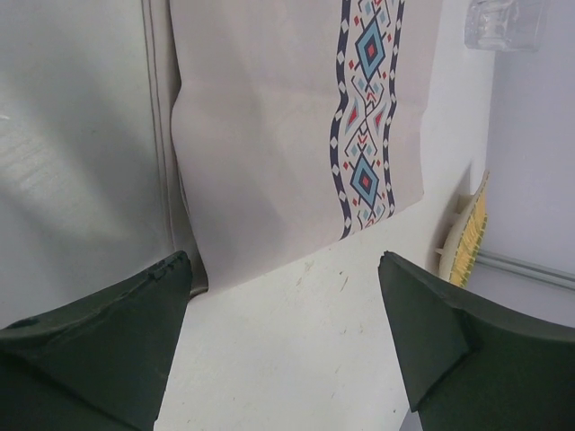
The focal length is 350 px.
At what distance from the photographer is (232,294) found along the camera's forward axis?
0.200 metres

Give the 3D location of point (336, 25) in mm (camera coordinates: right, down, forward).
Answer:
(29, -116, 210)

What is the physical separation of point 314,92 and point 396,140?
12.7 cm

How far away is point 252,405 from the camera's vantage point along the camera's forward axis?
243 millimetres

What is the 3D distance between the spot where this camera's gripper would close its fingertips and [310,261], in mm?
110

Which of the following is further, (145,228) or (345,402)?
(345,402)

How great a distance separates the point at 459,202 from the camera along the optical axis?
0.566 meters

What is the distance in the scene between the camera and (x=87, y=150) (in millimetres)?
123

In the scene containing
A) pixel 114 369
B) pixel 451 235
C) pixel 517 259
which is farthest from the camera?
pixel 517 259

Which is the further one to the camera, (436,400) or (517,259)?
(517,259)

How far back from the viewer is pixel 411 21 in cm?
28.5

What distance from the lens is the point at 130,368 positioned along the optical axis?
0.092 metres

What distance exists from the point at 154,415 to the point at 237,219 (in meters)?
0.091

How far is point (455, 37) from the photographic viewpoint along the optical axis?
0.382 metres

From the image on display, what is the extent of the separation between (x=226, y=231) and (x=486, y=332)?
12.0 centimetres

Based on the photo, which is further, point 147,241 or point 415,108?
point 415,108

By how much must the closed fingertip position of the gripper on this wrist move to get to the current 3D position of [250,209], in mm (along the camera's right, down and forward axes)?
(-19, -22, 32)

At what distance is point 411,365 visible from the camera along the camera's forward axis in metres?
0.113

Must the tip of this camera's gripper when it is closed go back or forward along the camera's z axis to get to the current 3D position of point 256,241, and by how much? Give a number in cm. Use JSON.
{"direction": "forward", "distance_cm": 3.2}

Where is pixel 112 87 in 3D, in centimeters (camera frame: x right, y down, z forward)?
(-6.3, -4.7, 12.4)

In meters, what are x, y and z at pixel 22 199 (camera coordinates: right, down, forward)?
(-0.085, -0.006, 0.111)

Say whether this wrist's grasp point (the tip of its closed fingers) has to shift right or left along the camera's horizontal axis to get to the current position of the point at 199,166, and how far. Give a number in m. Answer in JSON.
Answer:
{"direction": "left", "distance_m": 0.038}

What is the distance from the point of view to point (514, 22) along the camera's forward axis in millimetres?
369

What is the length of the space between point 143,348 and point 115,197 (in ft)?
0.203

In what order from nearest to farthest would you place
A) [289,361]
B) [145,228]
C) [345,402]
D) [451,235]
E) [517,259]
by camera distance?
[145,228], [289,361], [345,402], [451,235], [517,259]

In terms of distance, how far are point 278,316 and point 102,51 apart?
7.27 inches

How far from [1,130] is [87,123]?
0.080ft
